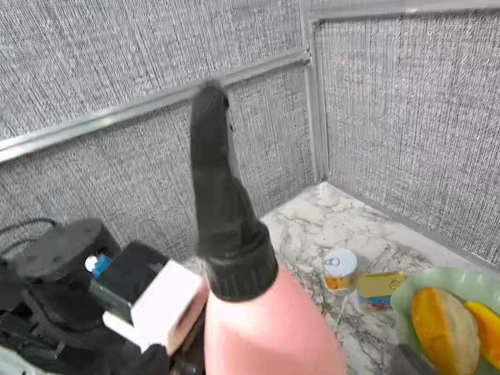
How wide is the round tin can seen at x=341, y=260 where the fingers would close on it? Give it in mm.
66 millimeters.
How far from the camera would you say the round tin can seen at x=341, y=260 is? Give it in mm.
597 millimeters.
